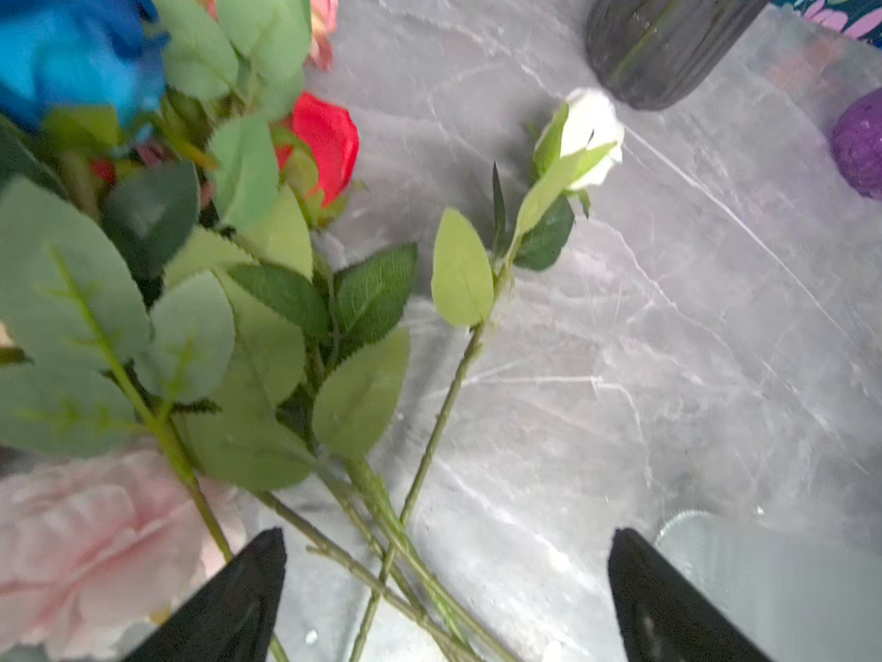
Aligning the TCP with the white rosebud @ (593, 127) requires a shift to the right.
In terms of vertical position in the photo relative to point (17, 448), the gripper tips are further down.
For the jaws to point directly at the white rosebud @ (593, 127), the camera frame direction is up.
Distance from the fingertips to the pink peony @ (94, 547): 0.108 meters.
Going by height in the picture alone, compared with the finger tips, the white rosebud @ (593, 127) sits higher.
